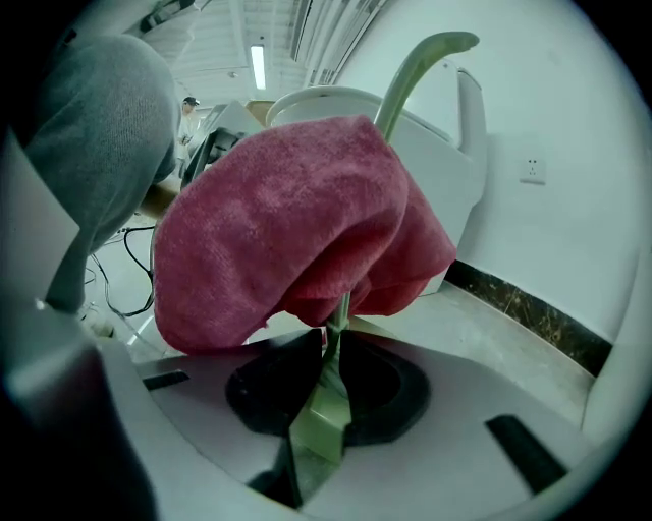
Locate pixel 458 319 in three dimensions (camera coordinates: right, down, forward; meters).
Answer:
(0.307, 0.145, 0.286)

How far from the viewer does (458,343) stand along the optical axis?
0.718 ft

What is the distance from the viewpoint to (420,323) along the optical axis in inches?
11.05

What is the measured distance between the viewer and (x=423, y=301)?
35.5 centimetres

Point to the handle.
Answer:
(324, 407)

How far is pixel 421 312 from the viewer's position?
12.31 inches

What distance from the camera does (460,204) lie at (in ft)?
0.927

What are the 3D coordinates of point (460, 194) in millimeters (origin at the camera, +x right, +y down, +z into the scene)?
(301, -145, 273)

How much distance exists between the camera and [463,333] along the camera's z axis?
24.2cm

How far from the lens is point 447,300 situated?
361 millimetres

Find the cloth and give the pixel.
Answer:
(285, 224)

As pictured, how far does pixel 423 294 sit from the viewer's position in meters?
0.381
